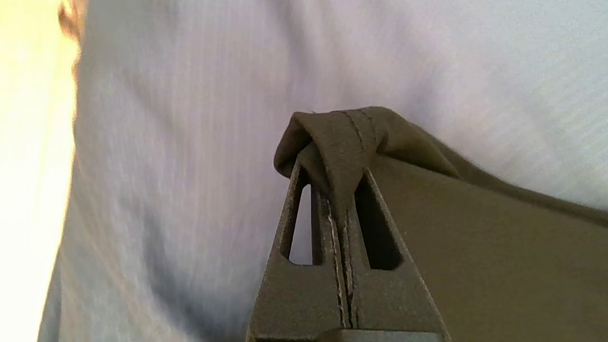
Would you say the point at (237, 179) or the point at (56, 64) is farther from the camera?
The point at (56, 64) is farther.
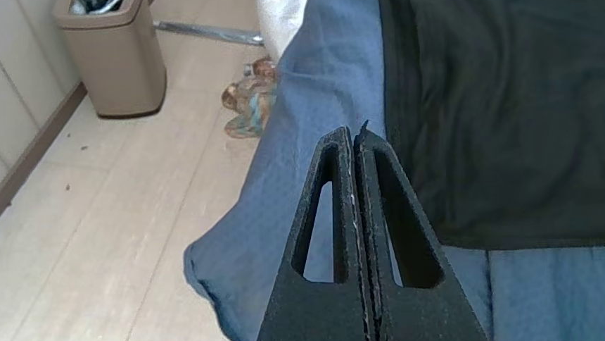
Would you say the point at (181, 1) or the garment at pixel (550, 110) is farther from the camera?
The point at (181, 1) is farther.
